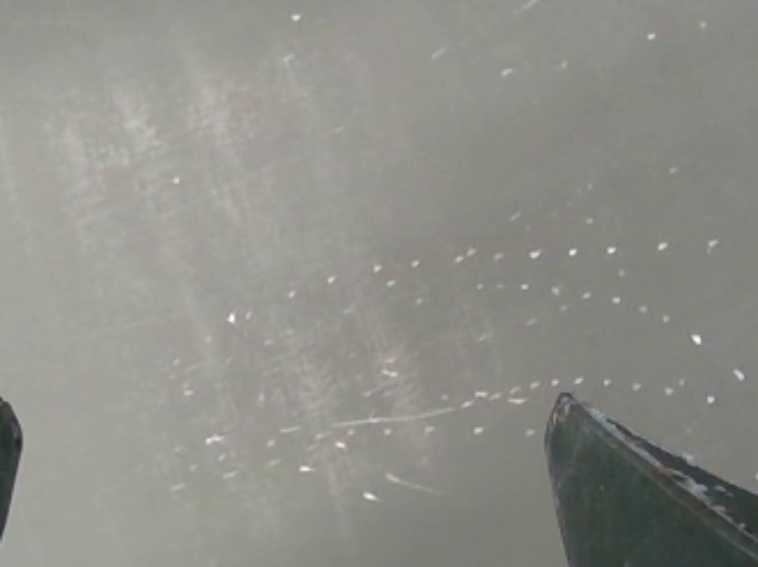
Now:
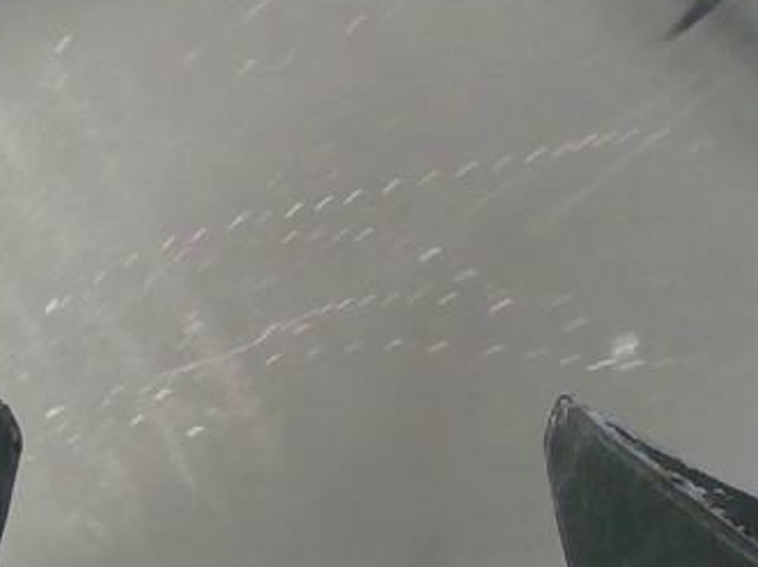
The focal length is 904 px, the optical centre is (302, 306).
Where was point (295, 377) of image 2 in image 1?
[501, 458]
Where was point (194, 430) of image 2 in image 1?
[368, 495]
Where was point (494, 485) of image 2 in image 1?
out of view
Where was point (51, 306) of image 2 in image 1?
[232, 318]
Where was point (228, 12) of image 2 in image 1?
[495, 4]
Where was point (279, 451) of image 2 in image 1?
[466, 542]
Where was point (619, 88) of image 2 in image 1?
out of view
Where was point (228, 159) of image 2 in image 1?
[466, 180]
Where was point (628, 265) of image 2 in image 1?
out of view
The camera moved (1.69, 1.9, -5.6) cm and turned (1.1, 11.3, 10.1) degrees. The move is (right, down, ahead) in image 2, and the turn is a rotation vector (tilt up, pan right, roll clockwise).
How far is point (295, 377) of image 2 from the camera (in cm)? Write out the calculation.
Match in image 1: (501, 458)
Lens distortion: small
With the camera's turn undone = (501, 458) rotated by (-1.1, -11.3, -10.1) degrees = (345, 451)
Parallax in y = 451 − 377 = 74 px
Pixels from centre = 451 − 306 = 145 px
Depth = (focal length × move down − pixels from centre × move ahead) ÷ parallax = (904 × 1.9 − 145 × (-5.6)) ÷ 74 = (1717.6 − (-812)) ÷ 74 = 2529.6 ÷ 74 = 34.2 cm
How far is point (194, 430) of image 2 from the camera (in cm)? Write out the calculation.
Match in image 1: (368, 495)
Lens distortion: small
With the camera's turn undone = (368, 495) rotated by (-1.1, -11.3, -10.1) degrees = (224, 515)
Parallax in y = 515 − 430 = 85 px
Pixels from centre = 515 − 306 = 209 px
Depth = (focal length × move down − pixels from centre × move ahead) ÷ parallax = (904 × 1.9 − 209 × (-5.6)) ÷ 85 = (1717.6 − (-1170.4)) ÷ 85 = 2888 ÷ 85 = 34.0 cm
